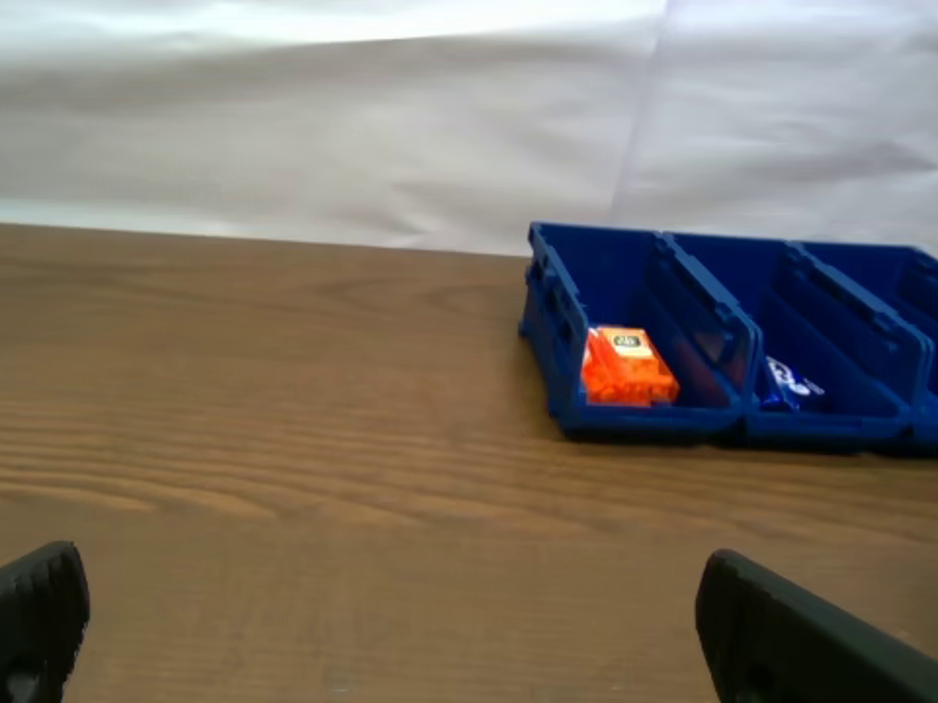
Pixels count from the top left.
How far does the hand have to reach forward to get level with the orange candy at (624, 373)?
27.1cm
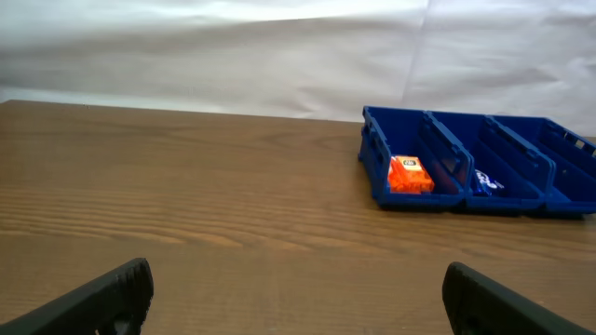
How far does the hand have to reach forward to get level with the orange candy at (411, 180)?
26.7cm
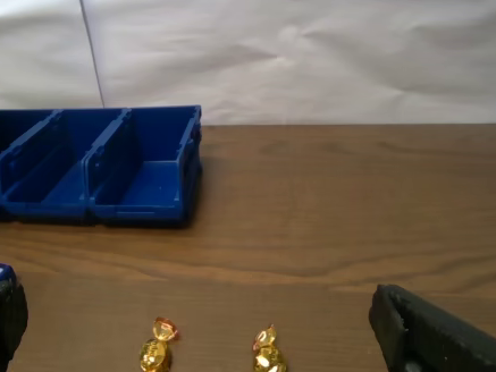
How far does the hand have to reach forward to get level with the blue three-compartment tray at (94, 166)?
26.0cm
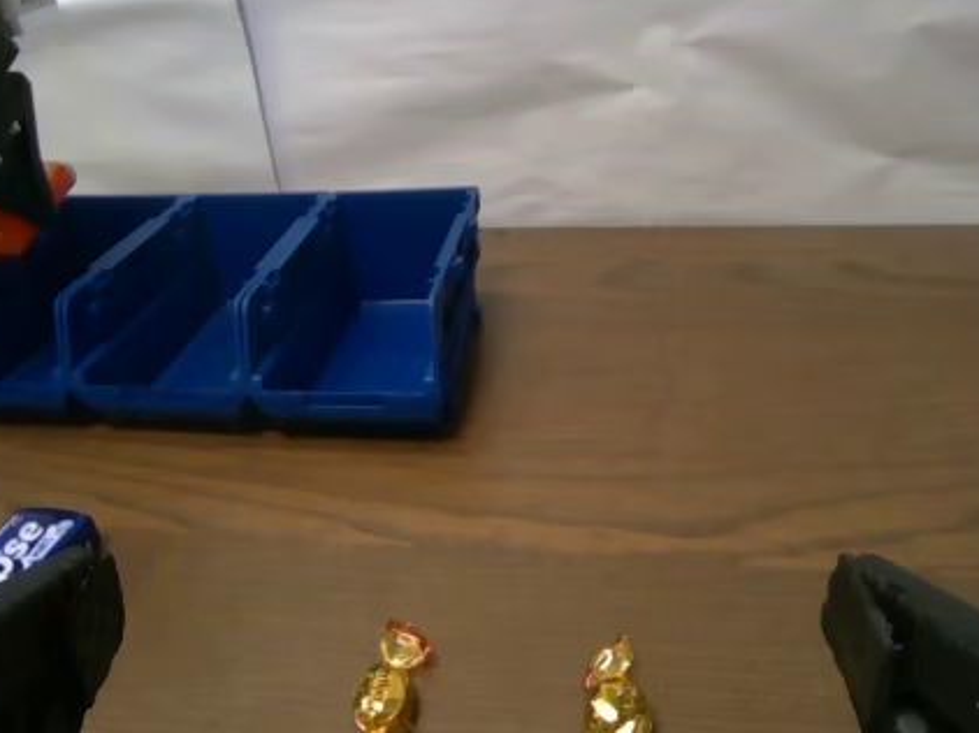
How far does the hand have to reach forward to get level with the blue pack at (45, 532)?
16.0cm
